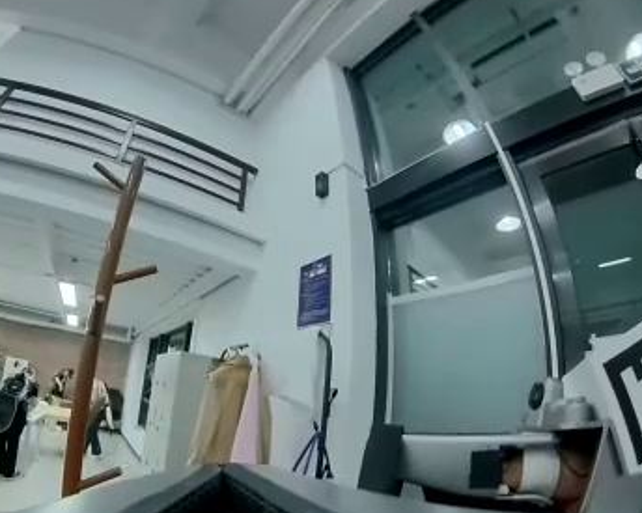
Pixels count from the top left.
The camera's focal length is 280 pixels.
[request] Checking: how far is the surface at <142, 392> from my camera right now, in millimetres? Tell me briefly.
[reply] The z-distance from the camera to the surface at <142, 392> is 4971 millimetres.
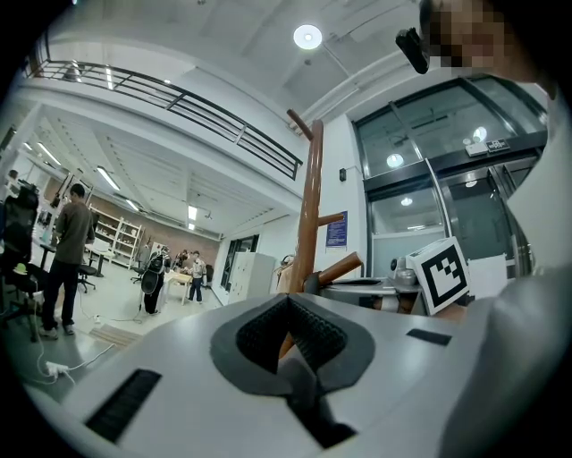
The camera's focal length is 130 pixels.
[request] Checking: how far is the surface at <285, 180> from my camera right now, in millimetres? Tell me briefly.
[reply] The z-distance from the camera to the surface at <285, 180> is 2206 millimetres.
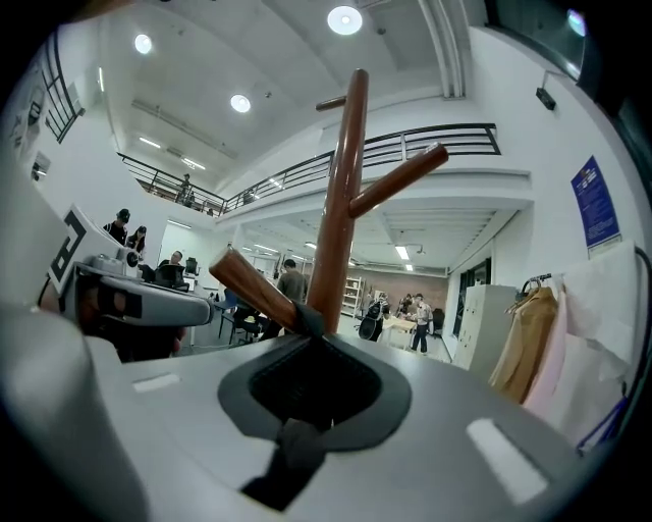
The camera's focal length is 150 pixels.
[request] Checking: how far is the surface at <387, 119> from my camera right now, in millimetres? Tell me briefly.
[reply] The z-distance from the camera to the surface at <387, 119> is 2191 millimetres.
